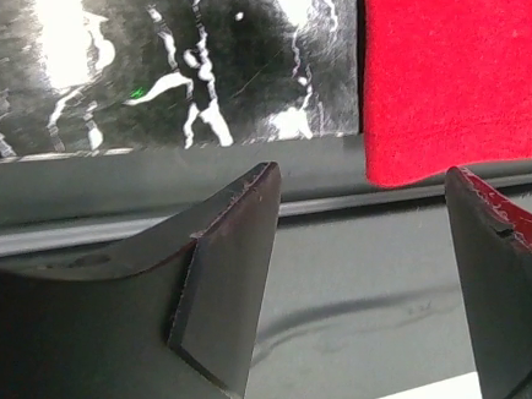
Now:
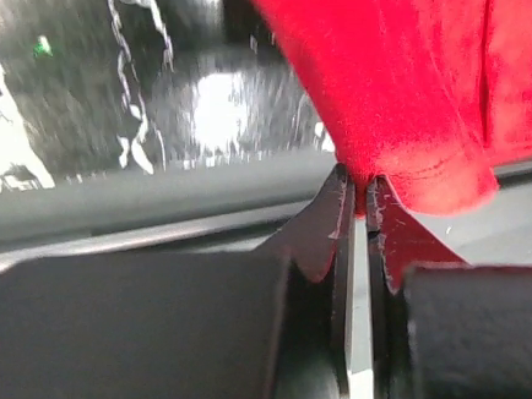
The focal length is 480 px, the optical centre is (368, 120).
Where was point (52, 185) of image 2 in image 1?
[227, 150]
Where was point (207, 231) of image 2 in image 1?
[349, 206]
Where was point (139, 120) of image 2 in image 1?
[301, 92]
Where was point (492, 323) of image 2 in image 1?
on the gripper
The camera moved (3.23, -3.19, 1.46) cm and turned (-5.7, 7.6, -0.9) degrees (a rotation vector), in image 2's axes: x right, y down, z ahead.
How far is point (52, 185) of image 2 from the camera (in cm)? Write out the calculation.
Match in image 1: (227, 150)
Lens distortion: small
With the camera's turn undone = (227, 150) rotated by (5.7, -7.6, 0.9) degrees = (155, 100)
Shift in x = 155 - 52 = 103 px
Pixels from centre = 155 - 368 = -213 px
Depth = (focal length · move right - pixels from centre · move ahead) / shift = (480 · 3.23 - (-213) · 1.46) / 103 = (1550.4 - (-310.98)) / 103 = 1861.38 / 103 = 18.1 cm
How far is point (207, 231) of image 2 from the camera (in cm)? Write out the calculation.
Match in image 1: (349, 206)
Lens distortion: small
With the camera's turn undone = (349, 206) rotated by (5.7, -7.6, 0.9) degrees = (284, 157)
Shift in x = 284 - 207 = 77 px
Pixels from centre = 284 - 368 = -84 px
Depth = (focal length · move right - pixels from centre · move ahead) / shift = (480 · 3.23 - (-84) · 1.46) / 77 = (1550.4 - (-122.64)) / 77 = 1673.04 / 77 = 21.7 cm
